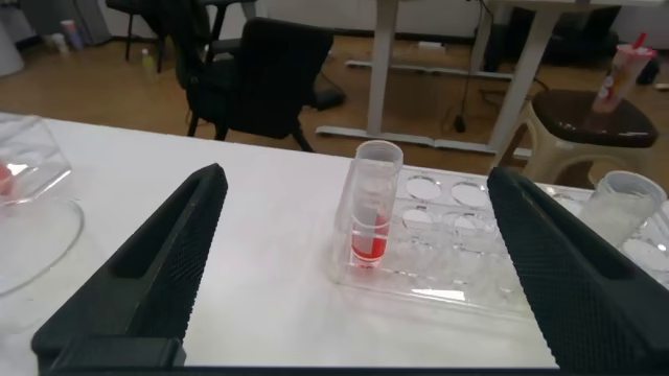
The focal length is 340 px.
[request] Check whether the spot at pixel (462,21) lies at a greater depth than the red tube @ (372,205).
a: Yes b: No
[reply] a
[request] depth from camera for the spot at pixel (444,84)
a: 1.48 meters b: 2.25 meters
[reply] b
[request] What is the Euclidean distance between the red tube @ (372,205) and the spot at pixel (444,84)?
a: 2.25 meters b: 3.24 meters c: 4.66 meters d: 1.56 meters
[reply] a
